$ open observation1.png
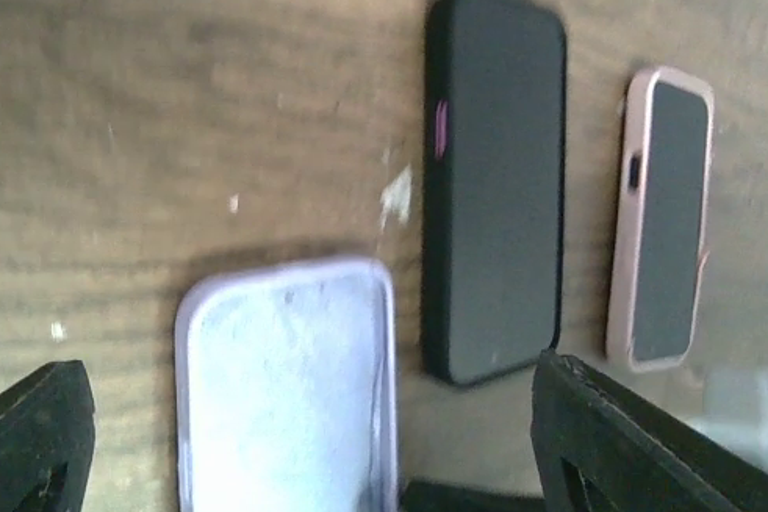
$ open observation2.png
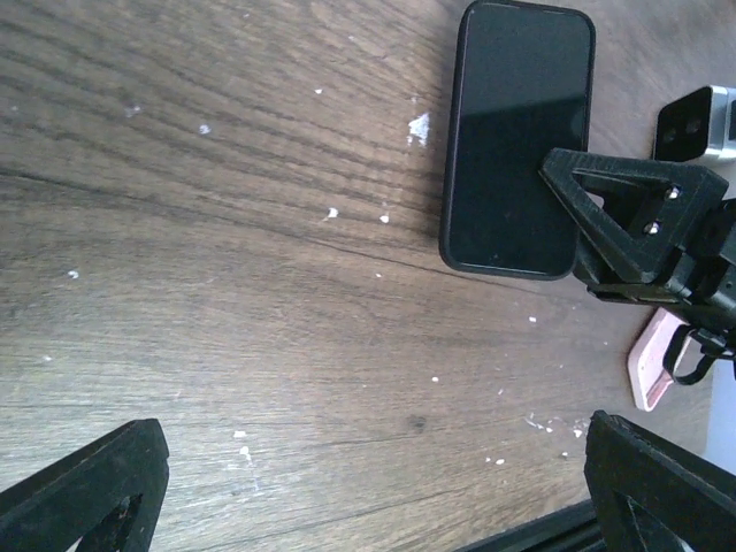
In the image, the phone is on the right.
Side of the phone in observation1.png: right.
